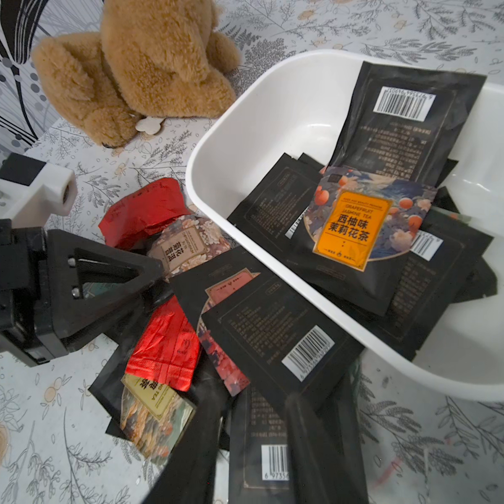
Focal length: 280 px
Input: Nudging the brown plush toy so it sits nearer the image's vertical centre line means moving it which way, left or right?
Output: Right
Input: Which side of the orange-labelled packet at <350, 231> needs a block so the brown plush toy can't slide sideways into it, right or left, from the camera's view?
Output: Left
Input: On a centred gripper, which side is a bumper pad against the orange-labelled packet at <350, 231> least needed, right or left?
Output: Left
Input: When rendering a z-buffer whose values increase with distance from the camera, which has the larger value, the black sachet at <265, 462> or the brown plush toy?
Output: The brown plush toy
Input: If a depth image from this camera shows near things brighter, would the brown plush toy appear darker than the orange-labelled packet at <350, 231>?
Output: Yes
